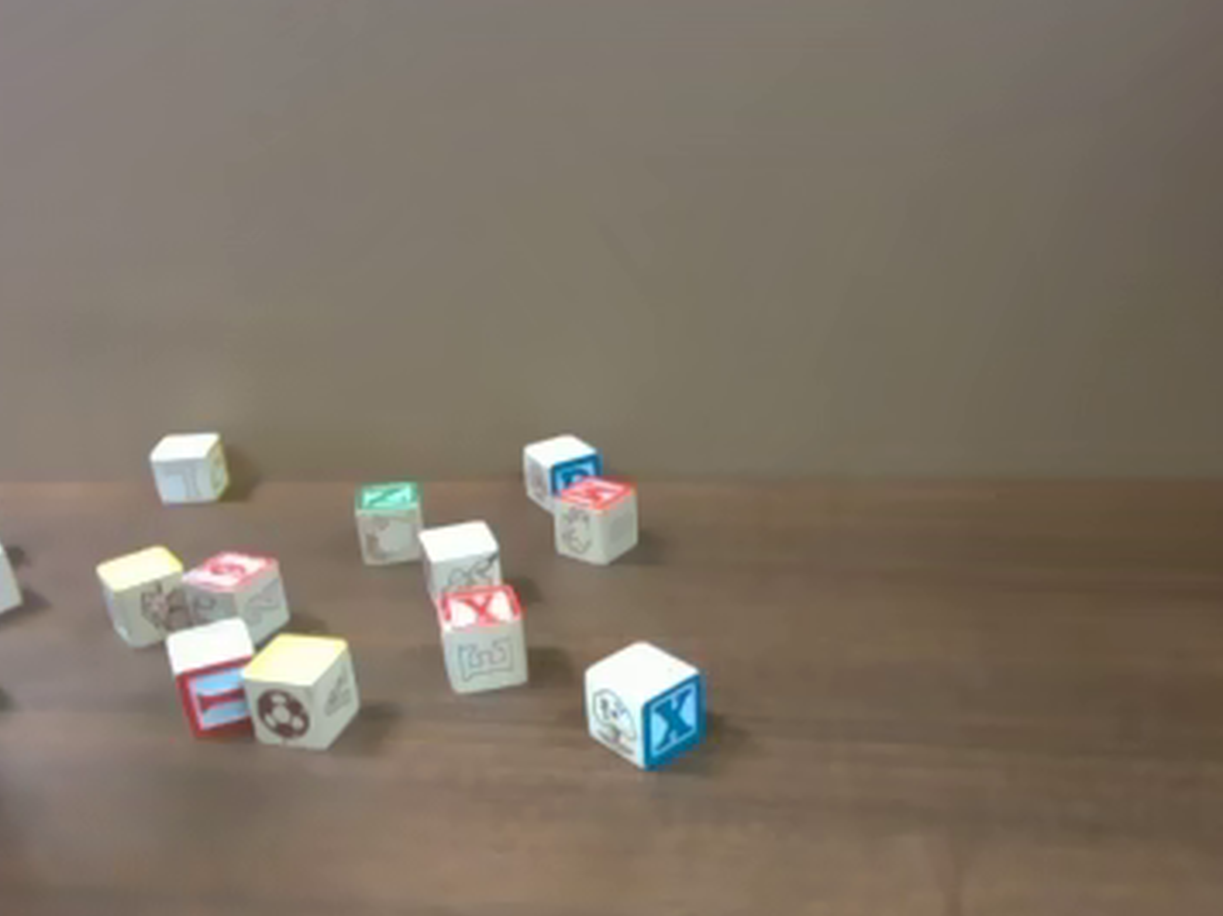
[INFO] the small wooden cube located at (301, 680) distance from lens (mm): 412
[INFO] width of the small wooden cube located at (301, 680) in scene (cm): 4
